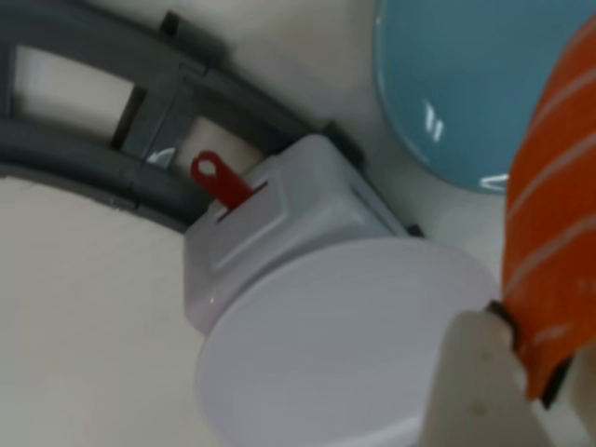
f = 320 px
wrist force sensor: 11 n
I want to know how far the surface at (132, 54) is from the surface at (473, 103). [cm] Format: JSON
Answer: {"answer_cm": 23}
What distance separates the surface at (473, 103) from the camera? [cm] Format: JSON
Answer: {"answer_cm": 22}
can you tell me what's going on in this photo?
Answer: it's a close-up from a gripper camera showing a striped orange object, a white thing with a red tab, a curved grey track and part of something round and blue.
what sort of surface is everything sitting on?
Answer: it's a plain, pale off-white surface.
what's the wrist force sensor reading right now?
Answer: 11 n
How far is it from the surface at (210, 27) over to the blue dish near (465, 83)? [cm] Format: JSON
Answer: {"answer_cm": 17}
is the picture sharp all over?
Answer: no, it's a bit soft overall and the bottom right is quite blurry.
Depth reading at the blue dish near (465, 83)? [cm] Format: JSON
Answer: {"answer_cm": 22}
